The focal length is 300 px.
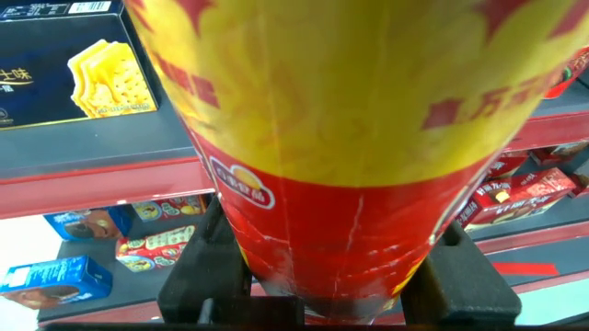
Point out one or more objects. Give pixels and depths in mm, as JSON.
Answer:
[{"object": "red-and-yellow container", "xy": [350, 138], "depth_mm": 39}]

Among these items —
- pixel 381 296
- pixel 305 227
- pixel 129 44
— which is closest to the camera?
pixel 305 227

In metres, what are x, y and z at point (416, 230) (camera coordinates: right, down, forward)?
(0.023, 0.011, 0.057)

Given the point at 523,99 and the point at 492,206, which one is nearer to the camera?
the point at 523,99

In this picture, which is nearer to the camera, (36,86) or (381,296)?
(381,296)

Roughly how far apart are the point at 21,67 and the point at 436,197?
356mm

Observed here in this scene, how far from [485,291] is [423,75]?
62 millimetres

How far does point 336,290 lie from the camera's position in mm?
74

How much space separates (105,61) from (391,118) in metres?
0.31

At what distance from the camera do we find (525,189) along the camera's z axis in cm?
66.1

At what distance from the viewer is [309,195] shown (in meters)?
0.05

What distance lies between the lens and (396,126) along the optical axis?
0.04 m

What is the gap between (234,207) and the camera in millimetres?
60

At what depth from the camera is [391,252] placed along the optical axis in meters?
0.06

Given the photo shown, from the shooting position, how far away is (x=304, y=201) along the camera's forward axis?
0.163ft

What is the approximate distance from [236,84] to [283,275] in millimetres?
51

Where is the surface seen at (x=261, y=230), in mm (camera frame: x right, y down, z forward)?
(-7, 12, 61)

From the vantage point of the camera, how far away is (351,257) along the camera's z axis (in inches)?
2.43
